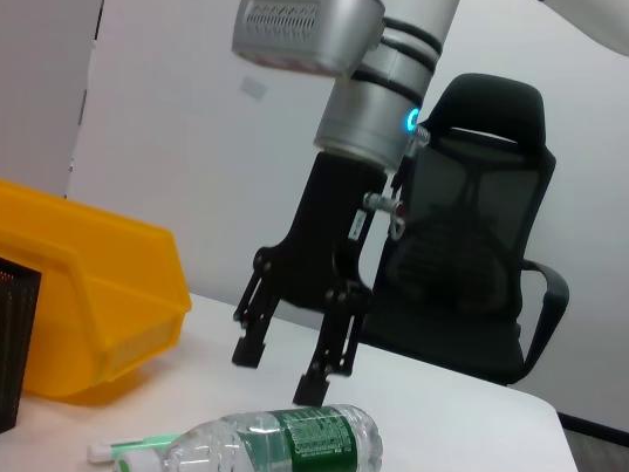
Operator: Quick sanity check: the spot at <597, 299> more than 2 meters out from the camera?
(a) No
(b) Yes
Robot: (b)
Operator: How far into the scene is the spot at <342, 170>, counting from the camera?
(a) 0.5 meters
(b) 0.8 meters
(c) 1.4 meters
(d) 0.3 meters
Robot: (a)
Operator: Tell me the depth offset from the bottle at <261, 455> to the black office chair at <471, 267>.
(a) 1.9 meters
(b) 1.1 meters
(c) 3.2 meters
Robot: (a)
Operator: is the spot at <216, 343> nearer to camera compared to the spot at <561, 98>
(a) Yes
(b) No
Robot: (a)
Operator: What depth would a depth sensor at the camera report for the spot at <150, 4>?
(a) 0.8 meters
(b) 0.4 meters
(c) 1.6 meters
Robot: (a)
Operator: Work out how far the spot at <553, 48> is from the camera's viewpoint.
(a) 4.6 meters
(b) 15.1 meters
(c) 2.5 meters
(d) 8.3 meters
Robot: (c)
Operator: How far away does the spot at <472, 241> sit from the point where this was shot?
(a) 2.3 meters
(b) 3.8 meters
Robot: (a)
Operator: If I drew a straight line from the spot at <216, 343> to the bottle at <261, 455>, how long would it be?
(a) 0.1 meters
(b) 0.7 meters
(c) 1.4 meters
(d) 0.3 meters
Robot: (d)
